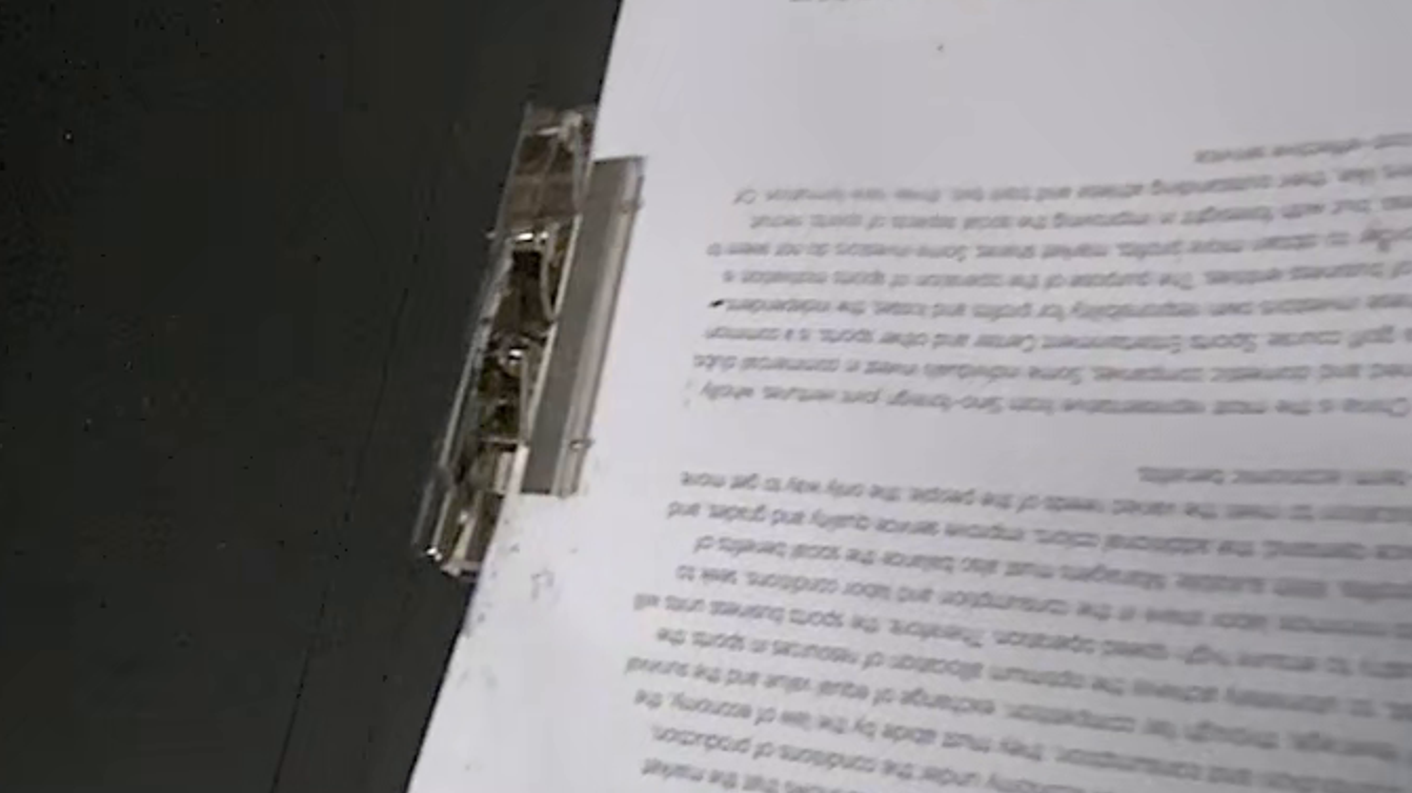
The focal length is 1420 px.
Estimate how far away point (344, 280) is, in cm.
31.5
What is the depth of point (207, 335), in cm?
32.6
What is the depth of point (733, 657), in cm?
24.8
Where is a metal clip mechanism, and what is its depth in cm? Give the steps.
Position in the image: (512, 440)
Edge pixels: (485, 555), (589, 154)
Apparent span = √((589 - 485)² + (555 - 154)²) = 414 px
True span ≈ 8.2 cm
Distance from the camera = focal length · true span / apparent span = 1420 · 8.2 / 414 = 28.1 cm
